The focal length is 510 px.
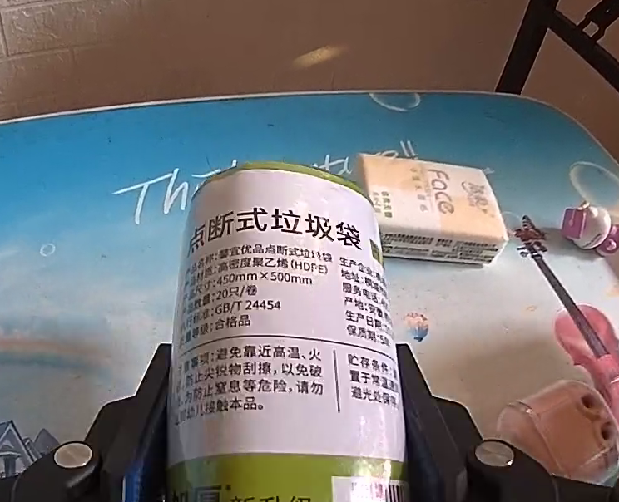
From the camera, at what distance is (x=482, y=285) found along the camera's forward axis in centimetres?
21.2

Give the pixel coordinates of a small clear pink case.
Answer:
(560, 415)

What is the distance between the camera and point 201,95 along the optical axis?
2.429 ft

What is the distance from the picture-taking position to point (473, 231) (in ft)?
0.673

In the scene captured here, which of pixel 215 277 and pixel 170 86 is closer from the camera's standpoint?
pixel 215 277

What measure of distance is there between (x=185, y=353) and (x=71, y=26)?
66.7cm

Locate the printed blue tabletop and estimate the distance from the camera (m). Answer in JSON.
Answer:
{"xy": [19, 278], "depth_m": 0.181}

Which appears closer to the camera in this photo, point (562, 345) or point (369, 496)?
point (369, 496)

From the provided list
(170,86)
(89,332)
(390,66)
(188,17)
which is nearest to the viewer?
(89,332)

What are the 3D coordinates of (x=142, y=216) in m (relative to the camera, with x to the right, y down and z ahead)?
(-0.072, -0.015, 0.213)

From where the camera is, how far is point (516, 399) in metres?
0.177

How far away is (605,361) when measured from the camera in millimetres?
192

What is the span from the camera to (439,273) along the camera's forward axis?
0.701 ft

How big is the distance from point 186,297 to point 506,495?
0.219ft

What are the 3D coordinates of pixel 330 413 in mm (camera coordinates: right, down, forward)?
(3, 26, 78)

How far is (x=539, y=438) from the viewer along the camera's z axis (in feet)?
0.452

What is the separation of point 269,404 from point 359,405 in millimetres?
15

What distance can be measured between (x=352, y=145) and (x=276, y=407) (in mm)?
209

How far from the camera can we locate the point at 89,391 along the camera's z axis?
0.156m
